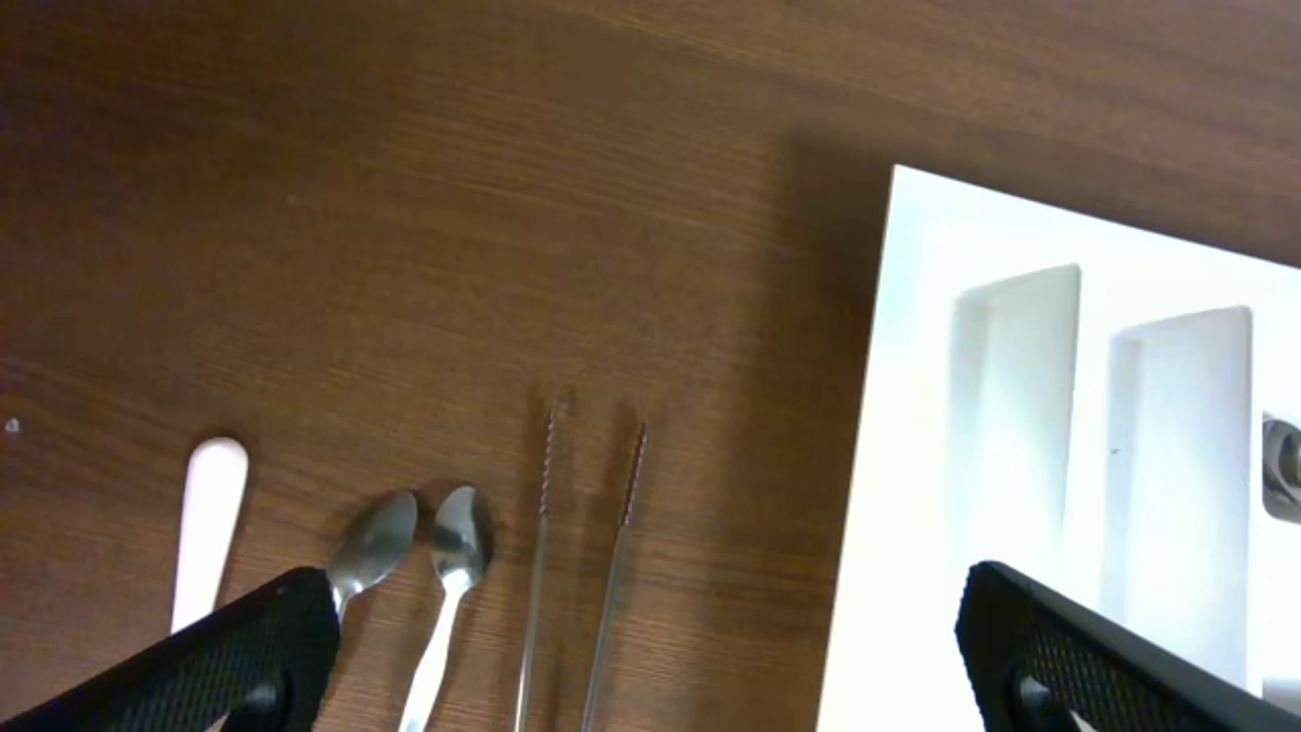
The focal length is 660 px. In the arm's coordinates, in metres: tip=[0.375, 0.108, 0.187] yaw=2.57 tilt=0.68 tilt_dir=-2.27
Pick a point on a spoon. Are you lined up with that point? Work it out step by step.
Spoon: at (368, 556)
Going straight down, the gripper lands at: (602, 543)
Gap right in the picture ≈ -0.094 m
Gap up in the picture ≈ -0.006 m
Picture right, in the arm's axes = (cos(yaw), sin(yaw)) = (cos(2.57), sin(2.57)) = (-0.841, 0.541)
Picture up, in the arm's axes = (-sin(yaw), cos(yaw)) = (-0.541, -0.841)
Move = gap right × picture right + gap up × picture up = -0.094 × (-0.841, 0.541) + (-0.006) × (-0.541, -0.841) = (0.082, -0.046) m
Target = tip + move = (0.375, 0.108) + (0.082, -0.046) = (0.457, 0.062) m
Length of the move = √(0.082² + (-0.046)²) = 0.094 m
Lined up (within 0.02 m)? 0.094 ≥ 0.02, so no
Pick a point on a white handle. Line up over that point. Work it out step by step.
White handle: at (427, 680)
Going straight down, the gripper lands at: (602, 543)
Gap right in the picture ≈ -0.069 m
Gap up in the picture ≈ -0.055 m
Picture right, in the arm's axes = (cos(yaw), sin(yaw)) = (cos(2.57), sin(2.57)) = (-0.841, 0.541)
Picture up, in the arm's axes = (-sin(yaw), cos(yaw)) = (-0.541, -0.841)
Move = gap right × picture right + gap up × picture up = -0.069 × (-0.841, 0.541) + (-0.055) × (-0.541, -0.841) = (0.088, 0.009) m
Target = tip + move = (0.375, 0.108) + (0.088, 0.009) = (0.463, 0.117) m
Length of the move = √(0.088² + 0.009²) = 0.088 m
Lined up before moving (within 0.02 m)? 0.088 ≥ 0.02, so no
